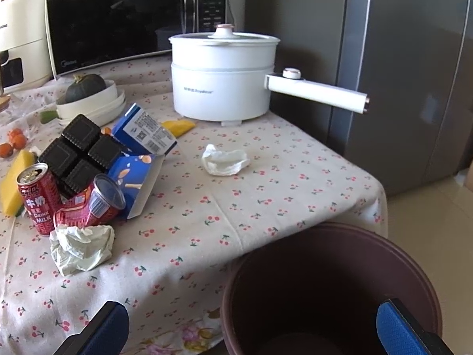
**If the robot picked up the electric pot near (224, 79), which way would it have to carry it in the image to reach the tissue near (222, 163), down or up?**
down

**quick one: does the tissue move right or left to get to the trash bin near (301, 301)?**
right

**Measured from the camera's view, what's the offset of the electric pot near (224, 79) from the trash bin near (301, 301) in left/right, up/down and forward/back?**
left 5.4 inches, then up 16.1 inches, then forward 1.7 inches

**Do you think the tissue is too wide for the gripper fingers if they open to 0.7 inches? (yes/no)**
yes

